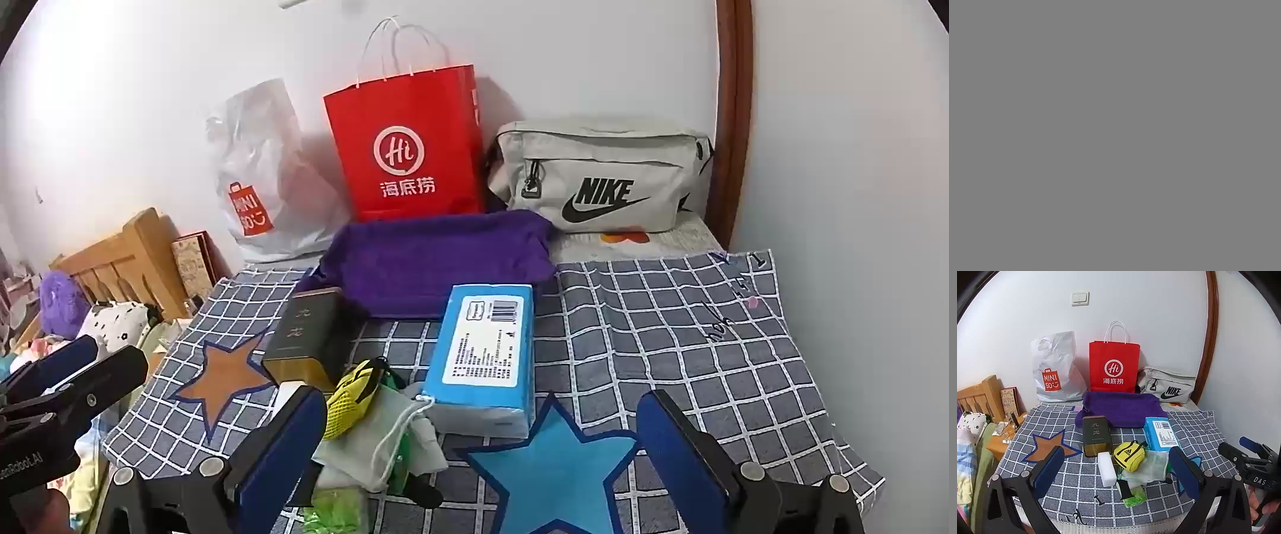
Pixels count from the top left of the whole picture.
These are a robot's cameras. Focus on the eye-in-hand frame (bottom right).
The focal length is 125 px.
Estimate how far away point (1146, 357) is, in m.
0.642
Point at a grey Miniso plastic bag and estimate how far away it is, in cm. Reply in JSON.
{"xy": [1056, 370], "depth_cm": 43.8}
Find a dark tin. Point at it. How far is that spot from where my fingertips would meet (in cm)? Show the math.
Where the fingertips would meet: pixel (1116, 443), depth ≈ 13.1 cm
Dark tin: pixel (1096, 435), depth ≈ 33.7 cm
Forward = object depth - fingertip depth = 33.7 - 13.1 = 20.6 cm
Right of the fingertips ≈ -5.5 cm
Down from the fingertips ≈ 3.0 cm
Straight-line distance = √(forward² + right² + down²) = √(20.6² + (-5.5)² + 3.0²) = 21.5 cm
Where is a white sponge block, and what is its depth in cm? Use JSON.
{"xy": [1107, 469], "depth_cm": 26.5}
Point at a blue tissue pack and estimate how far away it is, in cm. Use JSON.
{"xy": [1159, 433], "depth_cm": 36.9}
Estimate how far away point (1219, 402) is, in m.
0.573
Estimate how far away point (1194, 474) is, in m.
0.063
